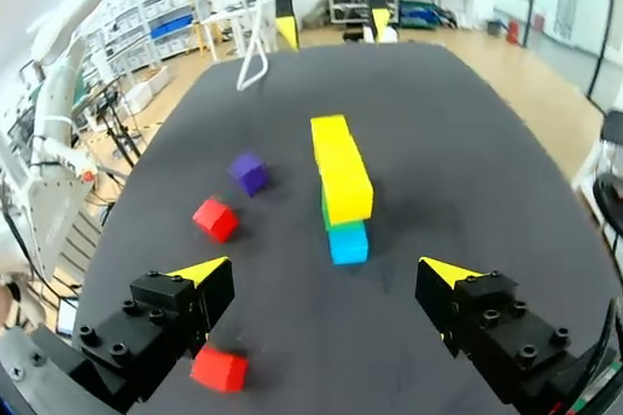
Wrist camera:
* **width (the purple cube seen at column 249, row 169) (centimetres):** 4.4
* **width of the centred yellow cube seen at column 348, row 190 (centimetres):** 3.1
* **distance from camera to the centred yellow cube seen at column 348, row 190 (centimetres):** 16.6
